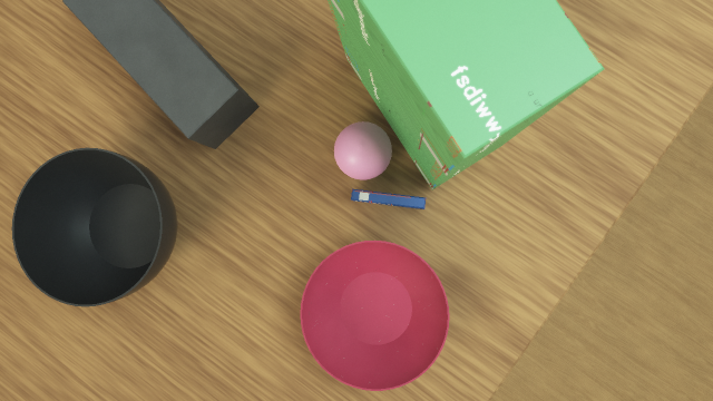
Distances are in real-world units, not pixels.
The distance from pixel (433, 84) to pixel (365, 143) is 14.5 cm.
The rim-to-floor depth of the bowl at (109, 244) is 5.1 cm.
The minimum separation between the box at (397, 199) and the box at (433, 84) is 0.8 cm.
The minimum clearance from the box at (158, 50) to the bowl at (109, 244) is 3.5 cm.
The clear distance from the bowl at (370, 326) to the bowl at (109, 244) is 9.4 cm.
